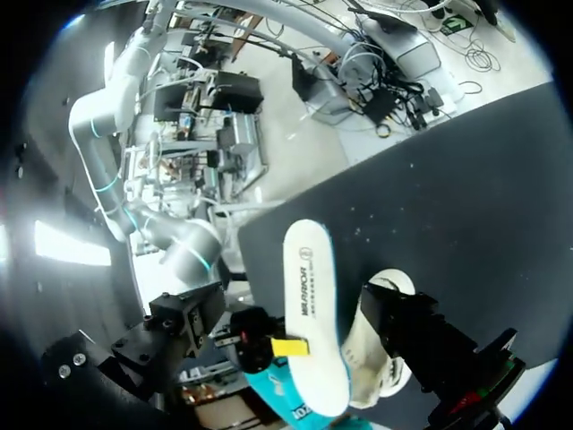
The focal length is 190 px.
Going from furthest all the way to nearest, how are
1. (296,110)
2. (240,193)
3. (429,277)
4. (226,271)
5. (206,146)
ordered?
1. (240,193)
2. (206,146)
3. (296,110)
4. (226,271)
5. (429,277)

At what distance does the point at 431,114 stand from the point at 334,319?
91.8cm

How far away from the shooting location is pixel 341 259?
0.34m

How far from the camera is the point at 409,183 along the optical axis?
0.732ft

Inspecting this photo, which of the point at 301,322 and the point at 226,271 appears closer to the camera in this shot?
the point at 301,322

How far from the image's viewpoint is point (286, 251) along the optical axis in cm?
19.5

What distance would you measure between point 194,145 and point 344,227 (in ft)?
7.06

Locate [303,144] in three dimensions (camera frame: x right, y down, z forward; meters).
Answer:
(0.074, -0.626, 1.443)

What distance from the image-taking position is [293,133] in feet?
5.01

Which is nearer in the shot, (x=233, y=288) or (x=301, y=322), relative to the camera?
(x=301, y=322)

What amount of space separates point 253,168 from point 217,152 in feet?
2.39

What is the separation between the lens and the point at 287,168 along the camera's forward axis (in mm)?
1639

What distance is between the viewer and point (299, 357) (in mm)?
176

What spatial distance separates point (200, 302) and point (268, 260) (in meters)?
0.49

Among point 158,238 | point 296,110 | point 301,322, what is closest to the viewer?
point 301,322

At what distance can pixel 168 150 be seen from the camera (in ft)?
5.47

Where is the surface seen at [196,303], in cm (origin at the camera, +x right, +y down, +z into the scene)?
(-4.8, 3.9, 7.6)

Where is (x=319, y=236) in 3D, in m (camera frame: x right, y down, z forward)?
(0.021, 0.013, 0.162)

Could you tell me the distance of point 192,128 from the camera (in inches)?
77.66

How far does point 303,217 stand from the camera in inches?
16.12

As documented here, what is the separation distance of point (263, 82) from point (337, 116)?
152.5cm

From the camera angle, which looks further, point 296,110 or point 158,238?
point 296,110

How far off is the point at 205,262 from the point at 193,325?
309 mm
